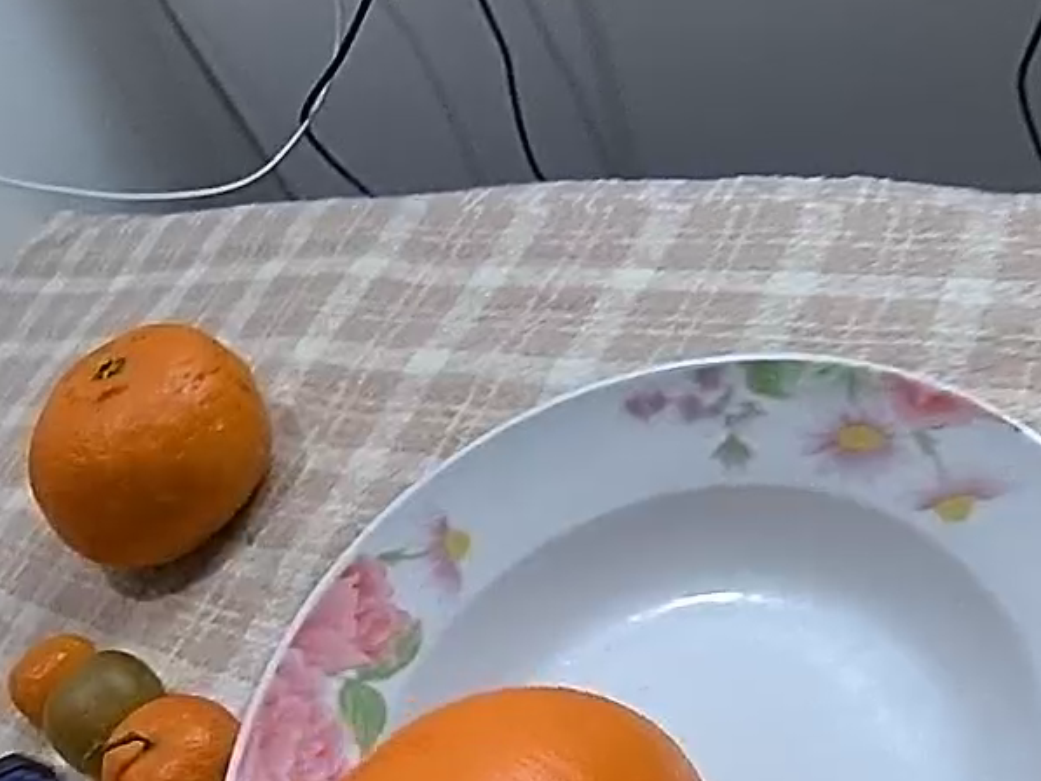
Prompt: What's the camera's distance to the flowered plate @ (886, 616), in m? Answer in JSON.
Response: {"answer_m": 0.198}

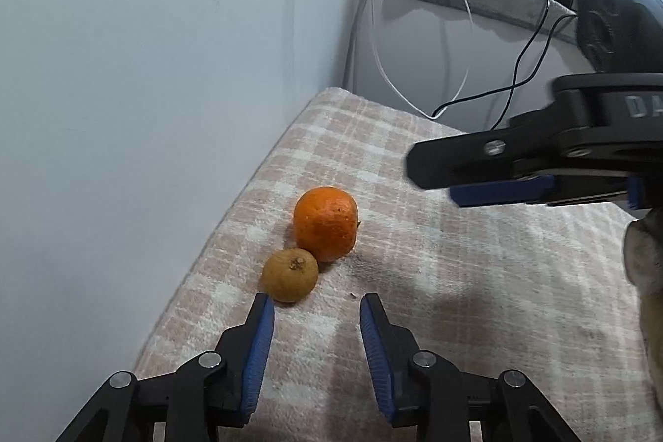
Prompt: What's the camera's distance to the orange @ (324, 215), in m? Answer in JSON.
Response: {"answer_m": 0.145}

